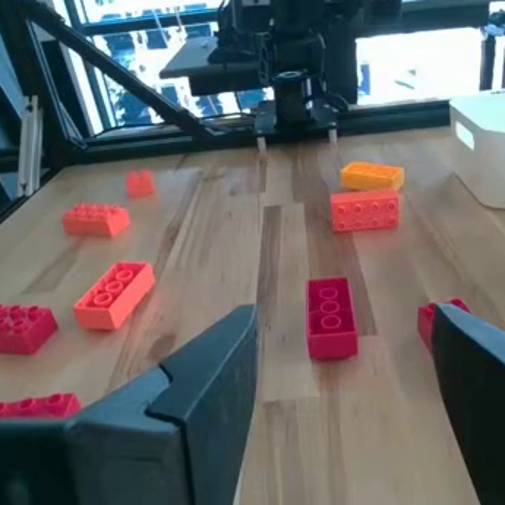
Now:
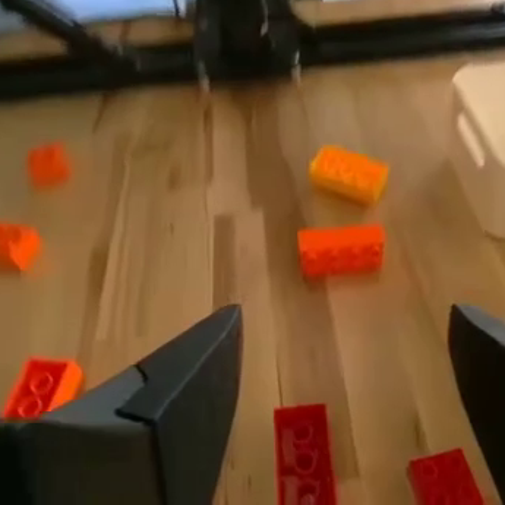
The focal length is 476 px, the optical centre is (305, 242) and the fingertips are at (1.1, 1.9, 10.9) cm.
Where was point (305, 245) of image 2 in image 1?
[335, 200]
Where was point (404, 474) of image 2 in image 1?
[415, 330]
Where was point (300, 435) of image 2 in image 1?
[327, 294]
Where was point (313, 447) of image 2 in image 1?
[337, 300]
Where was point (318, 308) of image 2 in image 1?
[345, 247]
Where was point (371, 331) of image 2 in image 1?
[388, 256]
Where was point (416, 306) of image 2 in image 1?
[427, 244]
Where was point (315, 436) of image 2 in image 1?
[339, 296]
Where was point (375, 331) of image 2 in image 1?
[391, 256]
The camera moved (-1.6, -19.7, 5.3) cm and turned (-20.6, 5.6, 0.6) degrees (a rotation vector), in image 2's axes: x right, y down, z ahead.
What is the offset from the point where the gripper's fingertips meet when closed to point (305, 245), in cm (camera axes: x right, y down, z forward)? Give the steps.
In image 1: (335, 200)
Lens distortion: small
Without the rotation = (335, 200) rotated by (20.6, -5.6, -0.6) degrees = (287, 13)
Disparity in y = 13 - 245 = -232 px
Pixels from centre = 13 - 242 = -229 px
Depth = (focal length * move down - pixels from centre * move ahead) / disparity = (476 * (-19.7) - (-229) * 5.3) / (-232) = (-9377.2 - (-1213.7)) / (-232) = -8163.5 / (-232) = 35.2 cm
Right of the camera = (x - centre x) * depth / focal length = (305 - 305) * 35.2 / 476 = 0.0 cm
Down from the camera = (y - centre y) * depth / focal length = (245 - 242) * 35.2 / 476 = 0.2 cm
Offset = (right, down, depth) - fingertips = (0.0, 0.2, 35.2) - (1.1, 1.9, 10.9) = (-1.1, -1.7, 24.3) cm
Is that point where the fingertips would close? no
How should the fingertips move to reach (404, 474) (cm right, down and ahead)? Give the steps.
In image 1: (415, 330)
Lens distortion: small
Without the rotation = (415, 330) rotated by (20.6, -5.6, -0.6) degrees = (366, 156)
Disparity in y = 156 - 474 = -318 px
Pixels from centre = 156 - 242 = -86 px
Depth = (focal length * move down - pixels from centre * move ahead) / disparity = (476 * (-19.7) - (-86) * 5.3) / (-318) = (-9377.2 - (-455.8)) / (-318) = -8921.4 / (-318) = 28.1 cm
Right of the camera ≈ 5.9 cm
Down from the camera ≈ 13.9 cm
Offset = (right, down, depth) - fingertips = (5.9, 13.9, 28.1) - (1.1, 1.9, 10.9) = (4.8, 12.0, 17.2) cm
Is that point where the fingertips would close? no
